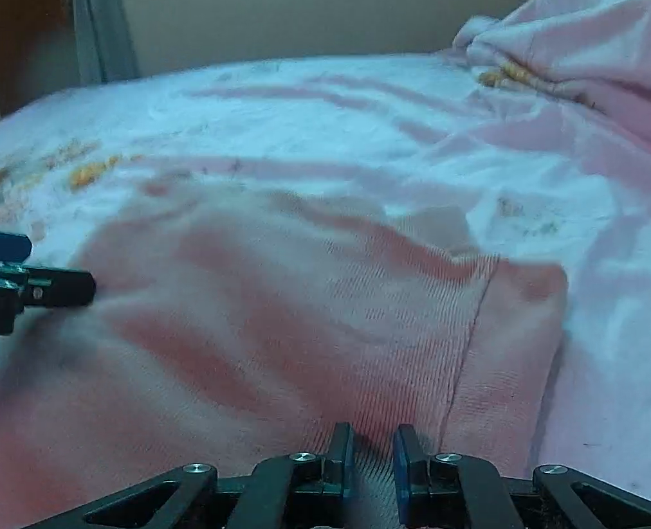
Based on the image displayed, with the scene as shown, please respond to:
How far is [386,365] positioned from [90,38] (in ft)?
6.235

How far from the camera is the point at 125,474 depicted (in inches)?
5.08

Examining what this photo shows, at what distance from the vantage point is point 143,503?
0.074m

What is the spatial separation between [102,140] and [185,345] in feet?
1.699

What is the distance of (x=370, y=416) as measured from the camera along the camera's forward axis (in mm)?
131

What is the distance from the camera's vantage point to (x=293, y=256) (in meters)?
0.183

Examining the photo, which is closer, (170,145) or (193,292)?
(193,292)

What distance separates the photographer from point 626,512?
61 mm

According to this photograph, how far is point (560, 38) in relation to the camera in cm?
40.1

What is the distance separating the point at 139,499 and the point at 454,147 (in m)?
0.347

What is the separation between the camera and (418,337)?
0.150m

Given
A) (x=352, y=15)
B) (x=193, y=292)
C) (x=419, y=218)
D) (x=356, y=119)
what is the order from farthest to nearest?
(x=352, y=15)
(x=356, y=119)
(x=419, y=218)
(x=193, y=292)

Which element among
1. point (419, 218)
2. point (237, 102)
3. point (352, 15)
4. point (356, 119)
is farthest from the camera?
point (352, 15)

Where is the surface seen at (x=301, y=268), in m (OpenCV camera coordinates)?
(-0.009, 0.002, 0.177)

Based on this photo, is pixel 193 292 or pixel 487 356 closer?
pixel 487 356

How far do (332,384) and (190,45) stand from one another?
5.679 ft

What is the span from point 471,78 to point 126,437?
581mm

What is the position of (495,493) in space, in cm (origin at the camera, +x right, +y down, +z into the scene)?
(2.9, 4.0, 7.4)

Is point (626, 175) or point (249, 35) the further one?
point (249, 35)

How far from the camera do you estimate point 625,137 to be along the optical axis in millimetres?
319

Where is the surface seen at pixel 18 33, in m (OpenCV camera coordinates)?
(-1.441, -1.108, 1.693)

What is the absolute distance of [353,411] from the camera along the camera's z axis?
5.23 inches

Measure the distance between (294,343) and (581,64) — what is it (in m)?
0.386
